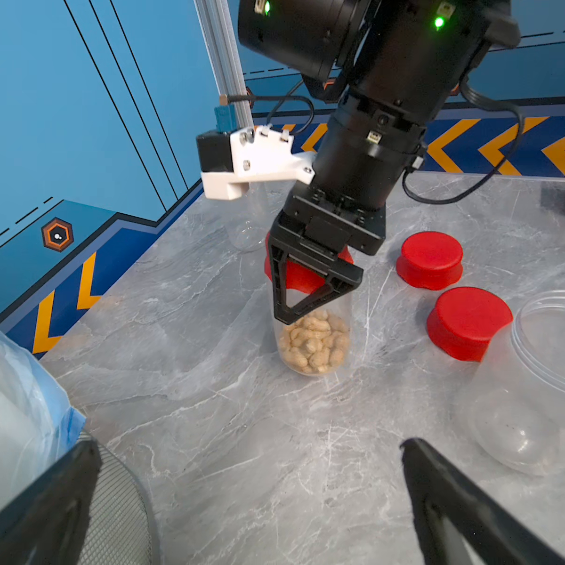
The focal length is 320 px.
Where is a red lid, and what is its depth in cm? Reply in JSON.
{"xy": [468, 316], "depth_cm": 31.1}
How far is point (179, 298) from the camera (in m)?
0.472
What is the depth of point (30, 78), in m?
0.402
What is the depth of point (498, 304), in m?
0.313
